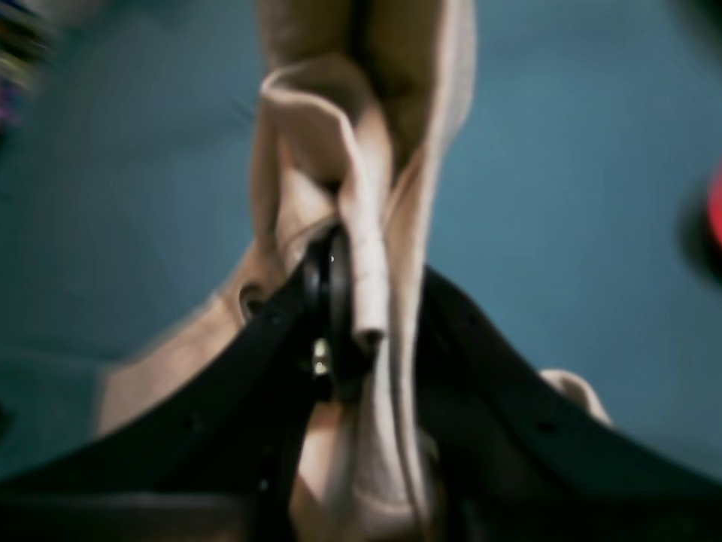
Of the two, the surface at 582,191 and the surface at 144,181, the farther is the surface at 144,181.
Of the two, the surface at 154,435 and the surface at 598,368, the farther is the surface at 598,368.
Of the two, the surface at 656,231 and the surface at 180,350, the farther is the surface at 180,350.
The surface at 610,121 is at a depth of 8 in.
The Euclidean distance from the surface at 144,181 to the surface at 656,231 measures 16 in.
